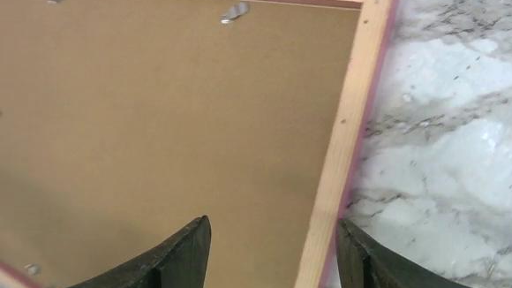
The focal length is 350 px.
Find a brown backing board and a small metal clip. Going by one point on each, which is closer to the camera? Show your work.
Brown backing board: at (142, 122), depth ≈ 28.5 cm
Small metal clip: at (238, 10), depth ≈ 23.8 cm
Depths: 23.8 < 28.5
Answer: small metal clip
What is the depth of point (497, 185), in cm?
19.0
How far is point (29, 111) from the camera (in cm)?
35.0
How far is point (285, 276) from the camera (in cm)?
24.0
